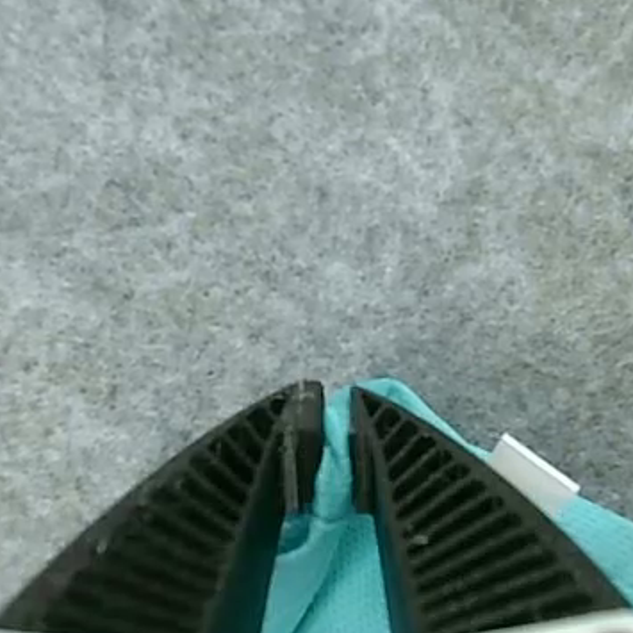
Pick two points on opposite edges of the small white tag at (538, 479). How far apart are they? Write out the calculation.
Actual span ≈ 1.6 cm
Endpoints: (495, 445), (568, 503)
Span in pixels = sqrt((568 - 495)^2 + (503 - 445)^2) = 93 px
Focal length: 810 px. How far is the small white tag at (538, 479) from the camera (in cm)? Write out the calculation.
Distance = focal length * actual span / span in pixels = 810 * 1.6 / 93 = 13.9 cm
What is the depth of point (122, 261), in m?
0.140
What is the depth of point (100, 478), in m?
0.145
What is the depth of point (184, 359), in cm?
14.2
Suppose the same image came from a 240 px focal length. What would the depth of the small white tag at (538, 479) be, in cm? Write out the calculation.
Distance = focal length * actual span / span in pixels = 240 * 1.6 / 93 = 4.1 cm
